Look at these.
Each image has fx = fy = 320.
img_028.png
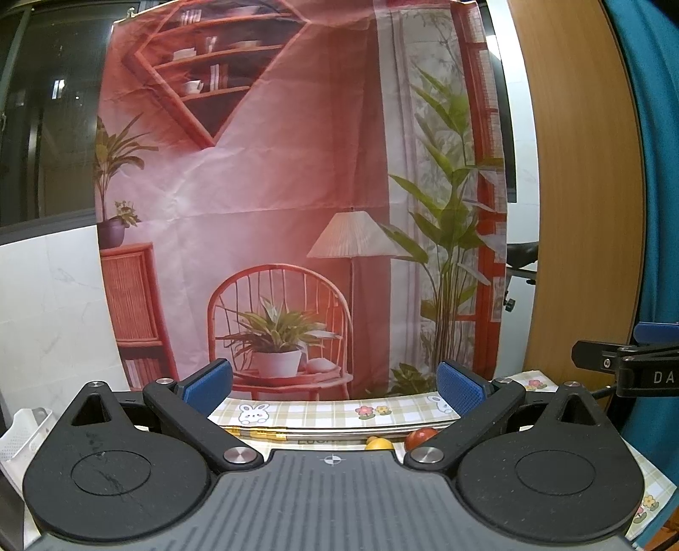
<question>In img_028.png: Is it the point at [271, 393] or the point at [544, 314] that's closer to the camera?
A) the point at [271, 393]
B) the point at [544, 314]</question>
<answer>B</answer>
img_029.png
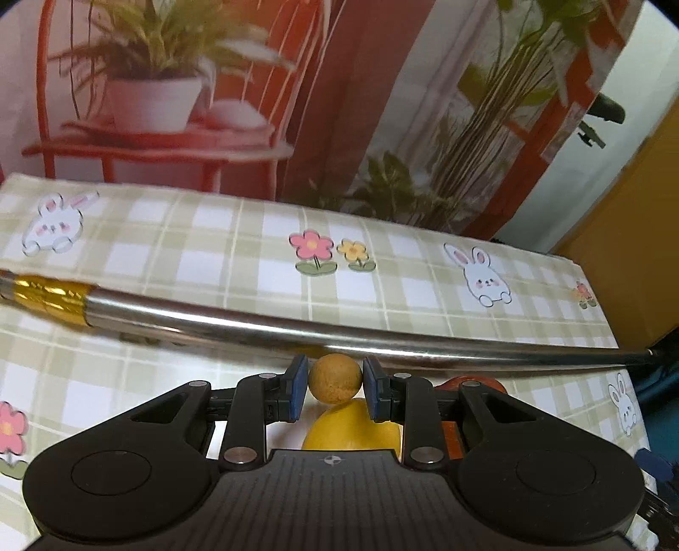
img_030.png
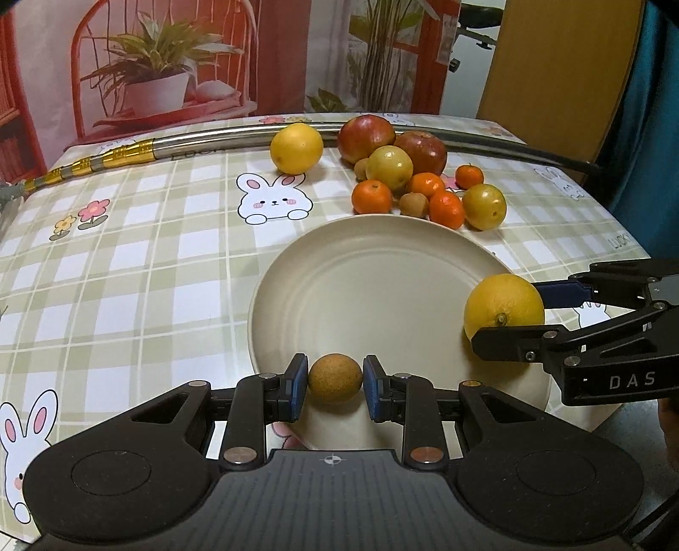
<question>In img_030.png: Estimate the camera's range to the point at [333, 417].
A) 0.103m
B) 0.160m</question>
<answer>B</answer>
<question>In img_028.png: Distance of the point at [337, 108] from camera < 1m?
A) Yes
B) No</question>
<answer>A</answer>
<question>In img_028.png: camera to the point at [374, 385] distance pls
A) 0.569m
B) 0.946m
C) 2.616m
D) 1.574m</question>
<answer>B</answer>
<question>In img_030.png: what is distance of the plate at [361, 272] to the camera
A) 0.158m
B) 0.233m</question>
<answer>B</answer>
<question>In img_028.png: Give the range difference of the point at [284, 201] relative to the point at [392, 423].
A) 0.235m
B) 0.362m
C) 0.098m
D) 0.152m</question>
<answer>D</answer>
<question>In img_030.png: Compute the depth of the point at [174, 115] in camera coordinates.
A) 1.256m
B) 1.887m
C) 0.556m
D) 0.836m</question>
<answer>C</answer>
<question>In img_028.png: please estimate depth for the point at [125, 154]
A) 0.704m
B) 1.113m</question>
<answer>A</answer>
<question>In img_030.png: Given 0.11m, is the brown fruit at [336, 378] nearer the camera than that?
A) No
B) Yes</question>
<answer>A</answer>
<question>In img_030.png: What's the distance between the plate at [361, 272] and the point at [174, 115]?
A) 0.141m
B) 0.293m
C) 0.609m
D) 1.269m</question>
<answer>C</answer>
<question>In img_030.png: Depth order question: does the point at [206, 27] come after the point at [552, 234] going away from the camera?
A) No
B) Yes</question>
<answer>B</answer>
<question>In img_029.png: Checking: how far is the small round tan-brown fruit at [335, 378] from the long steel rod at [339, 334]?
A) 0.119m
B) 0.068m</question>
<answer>B</answer>
